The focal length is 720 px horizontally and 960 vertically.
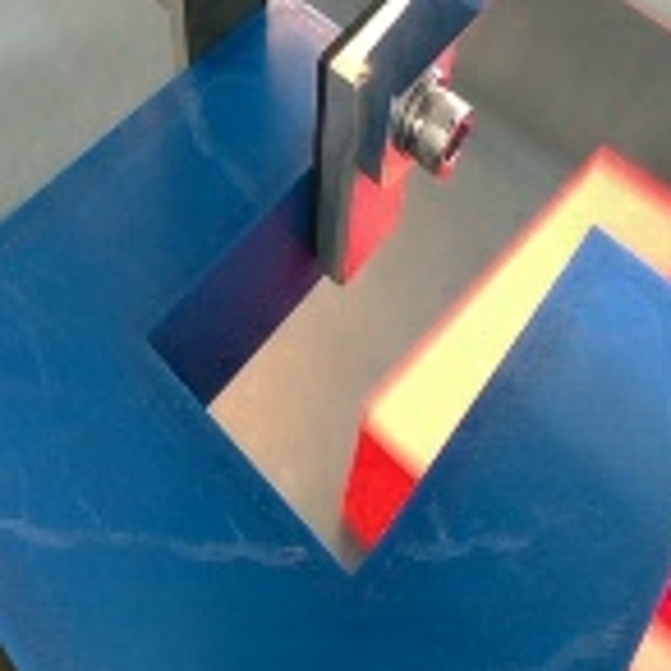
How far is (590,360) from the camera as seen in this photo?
0.406 ft

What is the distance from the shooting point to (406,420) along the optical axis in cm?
29.5

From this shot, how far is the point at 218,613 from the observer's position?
0.097m

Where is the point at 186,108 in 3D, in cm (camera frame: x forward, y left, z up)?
(14.0, 3.0, 3.4)

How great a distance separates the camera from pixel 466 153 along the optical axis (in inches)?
20.50

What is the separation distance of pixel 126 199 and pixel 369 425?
17.7cm

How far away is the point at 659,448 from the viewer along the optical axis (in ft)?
0.387

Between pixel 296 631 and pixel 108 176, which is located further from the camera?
pixel 108 176

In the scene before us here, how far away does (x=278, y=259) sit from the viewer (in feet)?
0.450

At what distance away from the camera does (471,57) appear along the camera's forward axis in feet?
1.819

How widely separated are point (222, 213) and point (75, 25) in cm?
34.6

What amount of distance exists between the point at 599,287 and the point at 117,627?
0.298 feet

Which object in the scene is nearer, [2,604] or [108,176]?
[2,604]

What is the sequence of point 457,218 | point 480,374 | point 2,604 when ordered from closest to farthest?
point 2,604
point 480,374
point 457,218

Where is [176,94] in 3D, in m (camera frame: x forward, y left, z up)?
(0.142, 0.032, 0.037)

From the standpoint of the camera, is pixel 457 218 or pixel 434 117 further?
pixel 457 218

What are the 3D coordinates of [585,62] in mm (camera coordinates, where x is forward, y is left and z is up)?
(508, -168, 140)

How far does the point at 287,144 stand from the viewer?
136mm

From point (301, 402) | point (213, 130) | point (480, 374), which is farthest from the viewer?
point (301, 402)

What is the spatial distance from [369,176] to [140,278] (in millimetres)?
44

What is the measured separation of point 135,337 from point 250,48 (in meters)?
0.059

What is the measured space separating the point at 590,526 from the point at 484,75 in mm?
478

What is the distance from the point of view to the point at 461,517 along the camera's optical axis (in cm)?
10.9
